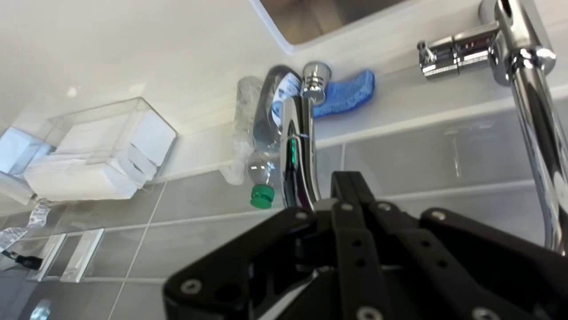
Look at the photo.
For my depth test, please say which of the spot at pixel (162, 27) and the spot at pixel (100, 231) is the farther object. spot at pixel (100, 231)
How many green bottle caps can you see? One
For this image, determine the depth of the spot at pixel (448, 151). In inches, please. 15.6
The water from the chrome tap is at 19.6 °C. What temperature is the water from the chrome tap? 19.6 °C
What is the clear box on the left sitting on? It is sitting on the white countertop.
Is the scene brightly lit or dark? Brightly lit
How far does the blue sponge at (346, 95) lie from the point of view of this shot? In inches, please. 19.1
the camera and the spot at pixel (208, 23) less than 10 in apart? nope
